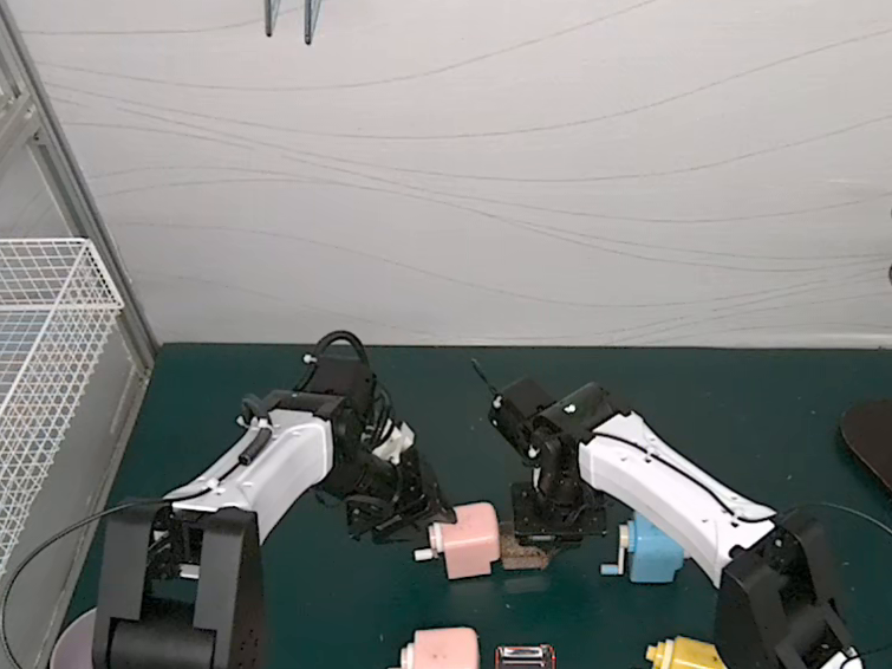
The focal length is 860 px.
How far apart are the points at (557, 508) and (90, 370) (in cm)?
45.3
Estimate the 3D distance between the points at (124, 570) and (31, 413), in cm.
21.1
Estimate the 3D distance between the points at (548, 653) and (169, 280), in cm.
71.6
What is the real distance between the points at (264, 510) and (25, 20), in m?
0.656
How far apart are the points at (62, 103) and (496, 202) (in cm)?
50.7
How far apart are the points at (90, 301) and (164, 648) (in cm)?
38.0
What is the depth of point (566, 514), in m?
0.872
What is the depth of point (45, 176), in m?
1.008
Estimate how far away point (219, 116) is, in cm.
99.2
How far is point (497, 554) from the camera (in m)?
0.979
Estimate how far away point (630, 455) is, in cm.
73.8
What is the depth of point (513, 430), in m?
0.871
